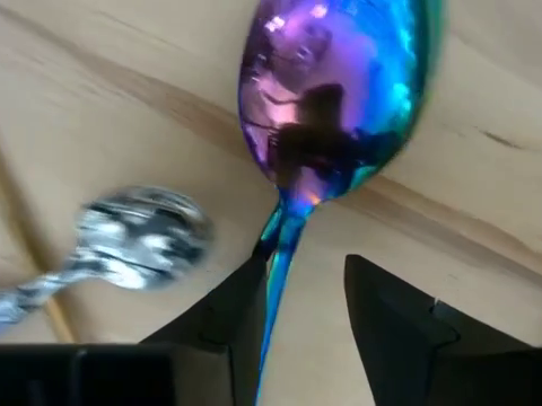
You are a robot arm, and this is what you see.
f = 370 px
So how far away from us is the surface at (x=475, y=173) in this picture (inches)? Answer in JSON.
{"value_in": 4.3}
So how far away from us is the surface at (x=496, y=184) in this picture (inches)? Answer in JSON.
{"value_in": 4.4}
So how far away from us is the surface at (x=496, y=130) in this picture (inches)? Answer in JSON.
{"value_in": 4.1}
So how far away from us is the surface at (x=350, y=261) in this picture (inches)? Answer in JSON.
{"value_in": 4.0}
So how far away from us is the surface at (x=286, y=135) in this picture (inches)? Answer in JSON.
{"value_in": 3.7}
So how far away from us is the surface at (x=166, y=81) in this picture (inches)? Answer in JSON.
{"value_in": 4.1}
